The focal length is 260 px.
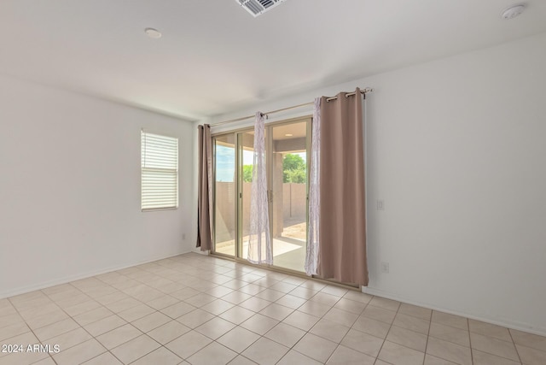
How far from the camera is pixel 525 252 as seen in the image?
7.67 feet

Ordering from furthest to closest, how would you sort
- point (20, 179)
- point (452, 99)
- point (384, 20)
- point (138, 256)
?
point (138, 256), point (20, 179), point (452, 99), point (384, 20)

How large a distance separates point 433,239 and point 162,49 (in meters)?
3.41

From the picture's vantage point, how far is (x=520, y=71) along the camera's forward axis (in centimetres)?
237

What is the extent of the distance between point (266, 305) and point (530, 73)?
3423 millimetres

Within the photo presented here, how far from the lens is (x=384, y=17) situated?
2.04 m

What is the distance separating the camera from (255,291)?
3256 mm

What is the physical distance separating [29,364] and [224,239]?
303 cm

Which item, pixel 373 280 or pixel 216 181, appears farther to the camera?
pixel 216 181

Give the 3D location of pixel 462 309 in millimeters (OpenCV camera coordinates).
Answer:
(1927, 1291, 2600)

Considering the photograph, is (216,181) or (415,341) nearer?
(415,341)

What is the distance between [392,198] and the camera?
9.91ft

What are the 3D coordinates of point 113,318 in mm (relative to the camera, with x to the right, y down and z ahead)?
(-1601, 1365, 2576)

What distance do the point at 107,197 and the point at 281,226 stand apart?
2746 mm

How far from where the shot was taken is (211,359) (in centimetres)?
197

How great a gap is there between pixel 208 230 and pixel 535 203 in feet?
14.5

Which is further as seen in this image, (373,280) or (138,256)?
(138,256)

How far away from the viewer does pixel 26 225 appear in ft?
10.6

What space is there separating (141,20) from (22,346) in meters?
2.85

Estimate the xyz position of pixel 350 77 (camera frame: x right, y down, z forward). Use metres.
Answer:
(0.97, -1.31, 3.21)

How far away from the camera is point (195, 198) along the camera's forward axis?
5238 millimetres

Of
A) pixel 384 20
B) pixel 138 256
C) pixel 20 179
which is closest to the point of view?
pixel 384 20

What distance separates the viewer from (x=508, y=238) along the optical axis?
241 cm
